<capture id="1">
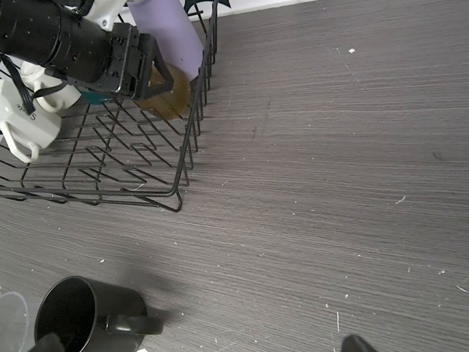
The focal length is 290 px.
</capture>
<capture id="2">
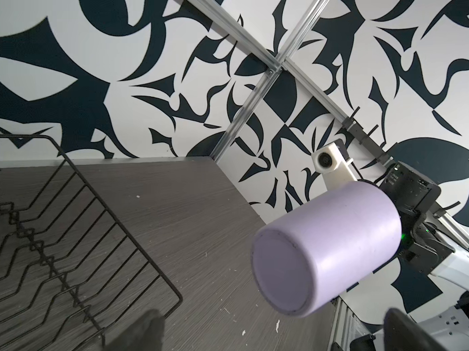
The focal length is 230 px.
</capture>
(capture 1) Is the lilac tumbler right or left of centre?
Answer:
Left
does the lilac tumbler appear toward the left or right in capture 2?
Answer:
Right
